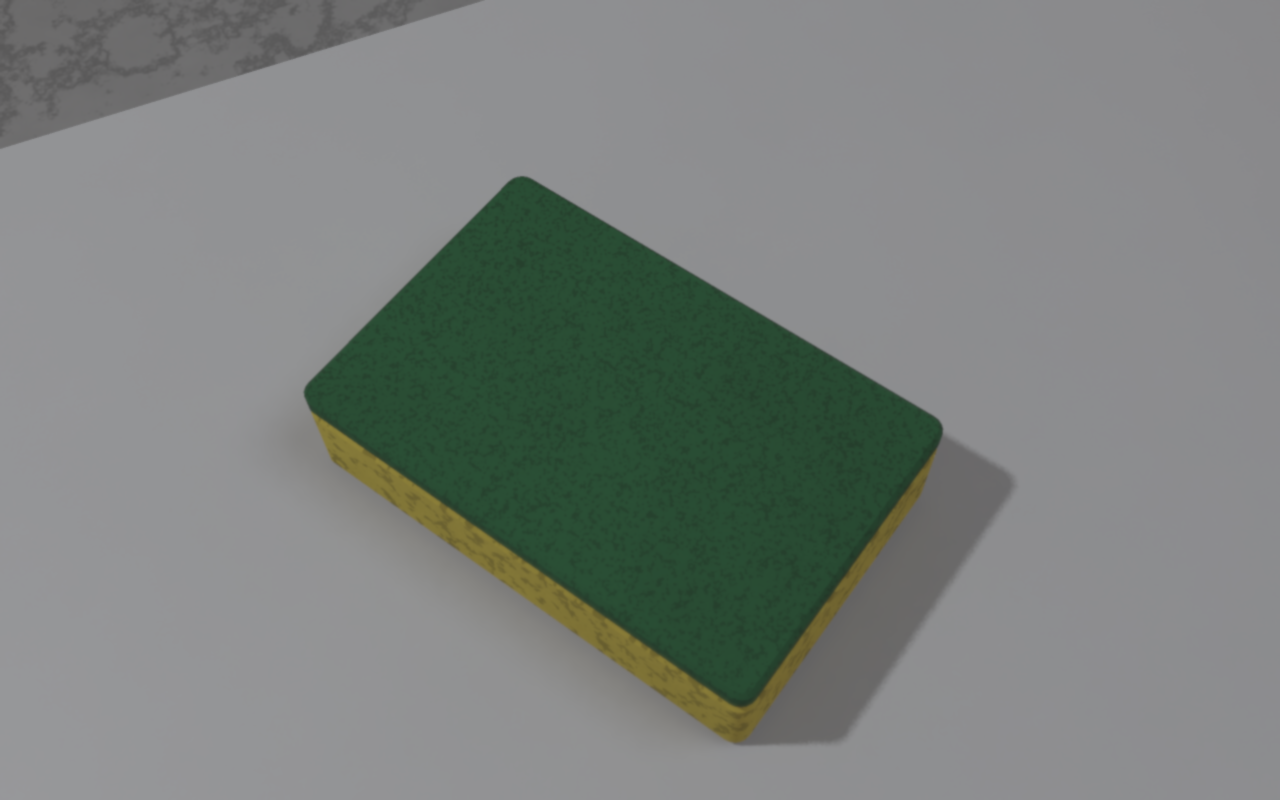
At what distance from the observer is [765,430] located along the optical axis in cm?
28.1

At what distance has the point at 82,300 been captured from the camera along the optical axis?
33.4 centimetres

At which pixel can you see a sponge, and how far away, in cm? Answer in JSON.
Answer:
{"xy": [627, 449], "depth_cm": 27.9}

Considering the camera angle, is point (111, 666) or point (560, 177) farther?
point (560, 177)

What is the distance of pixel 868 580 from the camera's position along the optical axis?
0.29 m

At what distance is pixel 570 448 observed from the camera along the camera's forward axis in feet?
0.92

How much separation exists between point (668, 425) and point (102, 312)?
14.4cm

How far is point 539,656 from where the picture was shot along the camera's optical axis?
0.29 m

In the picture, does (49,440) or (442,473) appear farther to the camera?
(49,440)

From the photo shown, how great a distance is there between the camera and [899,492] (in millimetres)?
274

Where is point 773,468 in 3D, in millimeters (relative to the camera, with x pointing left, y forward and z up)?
(-26, 276, -13)

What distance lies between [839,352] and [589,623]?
0.301 feet

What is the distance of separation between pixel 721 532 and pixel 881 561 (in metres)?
0.05

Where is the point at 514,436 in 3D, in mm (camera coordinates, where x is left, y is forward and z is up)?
(25, 281, -7)

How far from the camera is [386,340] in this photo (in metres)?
0.29

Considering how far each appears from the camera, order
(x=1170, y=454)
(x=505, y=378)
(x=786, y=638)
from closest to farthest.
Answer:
(x=786, y=638) → (x=505, y=378) → (x=1170, y=454)

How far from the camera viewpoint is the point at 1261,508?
30.3cm
